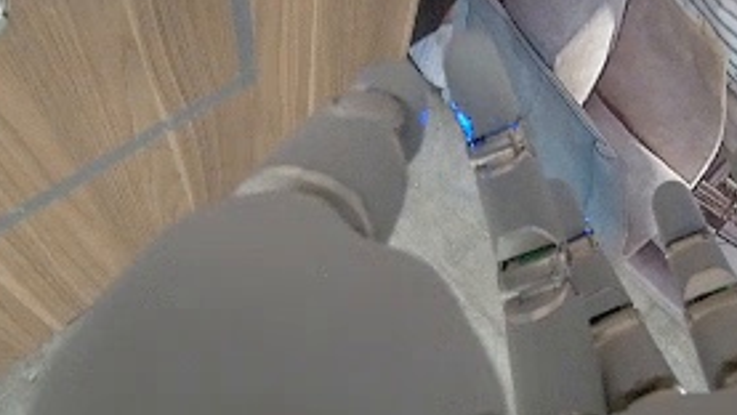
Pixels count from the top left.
Input: What is the depth value of the spot at (674, 176)? I need it in centimeters. Number only.
Output: 63.2
Input: Estimate the distance between the camera and the spot at (703, 190). I need it in centimeters. Number only.
Output: 62.6
Input: Who's farther from the camera here, the spot at (99, 246) or the spot at (113, 38)?
Output: spot at (99, 246)
Input: What's the camera depth reading for the spot at (623, 89)? I need it in centimeters. Number only.
Output: 62.9
Input: How much larger is the depth of the spot at (432, 243) than that of the spot at (115, 264)? I need it in centimeters. Number only.
Output: 11.3
